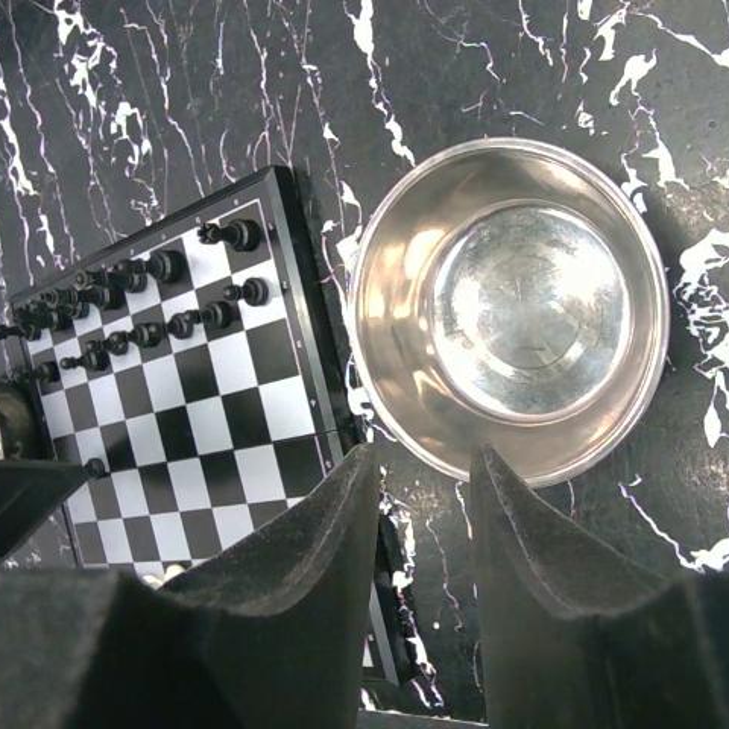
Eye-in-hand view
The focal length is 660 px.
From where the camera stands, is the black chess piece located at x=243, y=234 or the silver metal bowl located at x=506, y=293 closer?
silver metal bowl
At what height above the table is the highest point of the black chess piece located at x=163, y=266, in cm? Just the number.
3.0
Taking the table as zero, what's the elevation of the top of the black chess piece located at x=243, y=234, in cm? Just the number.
4.3
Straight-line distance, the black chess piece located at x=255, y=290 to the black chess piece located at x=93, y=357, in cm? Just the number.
15.8
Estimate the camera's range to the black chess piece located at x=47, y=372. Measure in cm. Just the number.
46.3
